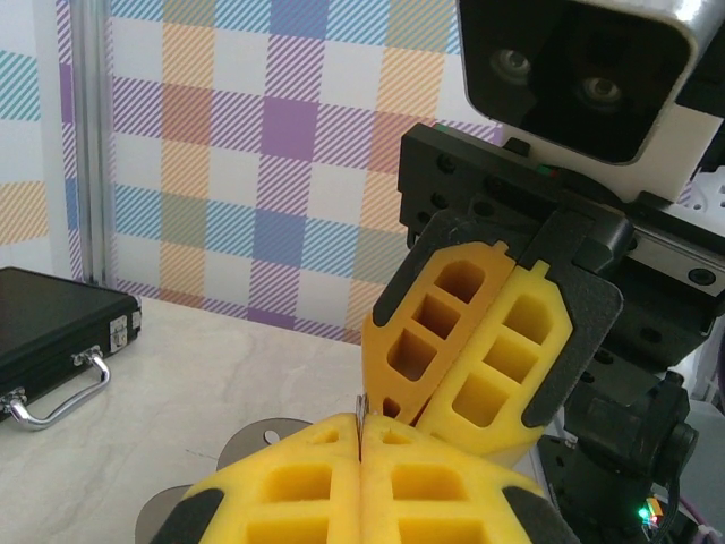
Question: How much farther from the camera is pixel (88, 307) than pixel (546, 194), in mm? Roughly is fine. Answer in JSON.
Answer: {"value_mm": 395}

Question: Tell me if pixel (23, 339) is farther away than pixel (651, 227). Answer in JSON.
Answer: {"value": true}

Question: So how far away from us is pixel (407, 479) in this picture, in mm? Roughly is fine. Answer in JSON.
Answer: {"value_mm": 73}

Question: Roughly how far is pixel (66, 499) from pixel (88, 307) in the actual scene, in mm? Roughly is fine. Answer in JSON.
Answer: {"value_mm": 236}

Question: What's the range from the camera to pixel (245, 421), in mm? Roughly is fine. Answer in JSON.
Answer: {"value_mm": 462}

